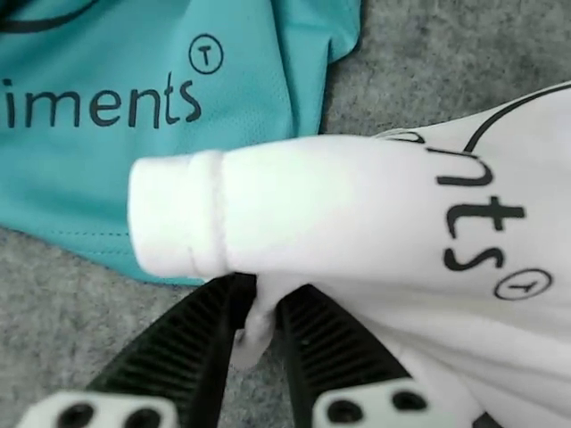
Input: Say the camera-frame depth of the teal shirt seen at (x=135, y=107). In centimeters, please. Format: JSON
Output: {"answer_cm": 14.0}
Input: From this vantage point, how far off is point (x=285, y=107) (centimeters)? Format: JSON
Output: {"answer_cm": 13.2}
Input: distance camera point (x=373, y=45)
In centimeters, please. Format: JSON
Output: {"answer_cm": 14.3}
